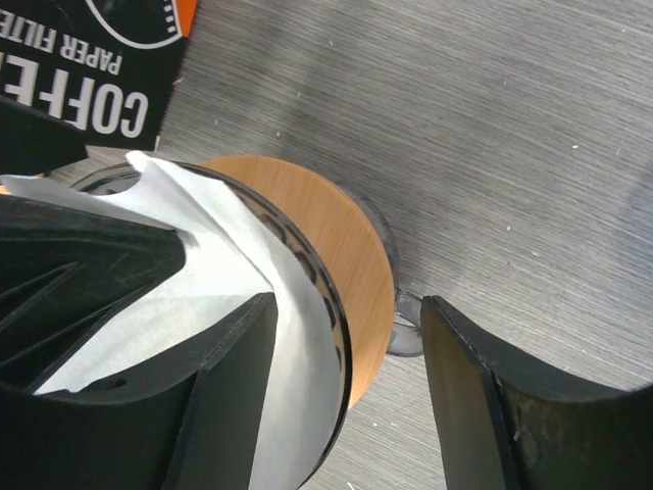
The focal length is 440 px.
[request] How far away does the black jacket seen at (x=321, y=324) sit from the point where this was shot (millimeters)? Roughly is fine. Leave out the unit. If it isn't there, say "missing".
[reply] missing
[request] Give the pixel coordinates of a paper-filter package. If it isn't there, say "missing".
[reply] (x=81, y=92)
[request] Point to the grey table, then give the depth in millimeters. If it isn't there, say "missing".
[reply] (x=541, y=133), 243mm
[request] Find the distance between the white coffee filter seen at (x=223, y=255) and the camera. (in millimeters) Roughly is fine. Leave out the unit. If it isn't there, say "missing".
[reply] 137
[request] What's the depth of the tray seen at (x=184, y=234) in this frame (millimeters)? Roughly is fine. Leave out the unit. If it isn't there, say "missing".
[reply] missing
[request] Depth to the dripper seen at (x=306, y=266), please. (in millimeters) Roughly is fine. Leave out the unit. If it isn't there, say "missing".
[reply] 119
